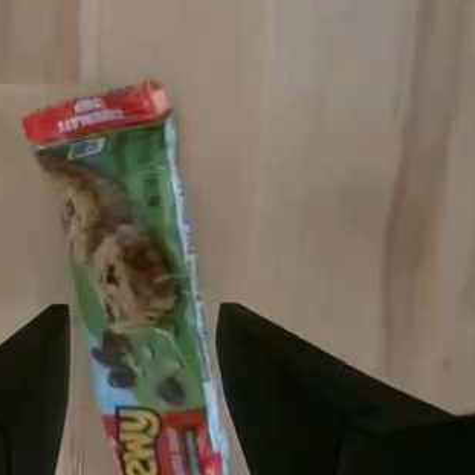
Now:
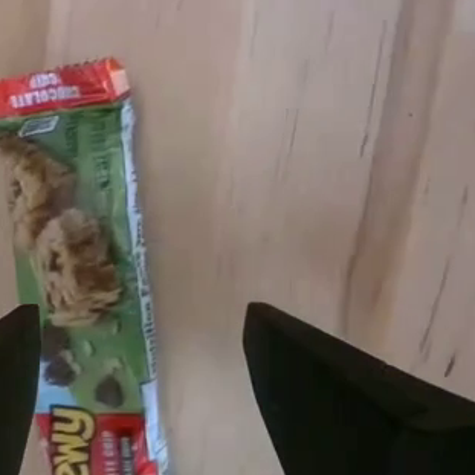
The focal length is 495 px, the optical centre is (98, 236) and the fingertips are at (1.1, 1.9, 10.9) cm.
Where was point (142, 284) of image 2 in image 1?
[196, 291]
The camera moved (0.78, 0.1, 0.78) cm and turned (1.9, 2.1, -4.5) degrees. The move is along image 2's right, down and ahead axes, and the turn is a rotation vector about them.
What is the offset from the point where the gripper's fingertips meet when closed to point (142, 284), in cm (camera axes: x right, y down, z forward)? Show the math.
Match in image 1: (196, 291)
Lens distortion: small
With the camera's turn undone = (196, 291) rotated by (-1.9, -2.1, 4.5) degrees = (172, 314)
Shift in x = 172 - 142 = 30 px
Pixels from centre = 172 - 98 = 74 px
Depth = (focal length * move right - pixels from centre * move ahead) / shift = (495 * 0.78 - 74 * 0.78) / 30 = (386.1 - 57.72) / 30 = 328.38 / 30 = 10.9 cm
Right of the camera = (x - centre x) * depth / focal length = (142 - 98) * 10.9 / 495 = 1.0 cm
Down from the camera = (y - centre y) * depth / focal length = (284 - 236) * 10.9 / 495 = 1.1 cm
Offset = (right, down, depth) - fingertips = (1.0, 1.1, 10.9) - (1.1, 1.9, 10.9) = (-0.1, -0.8, 0.0) cm
Between the fingers? yes
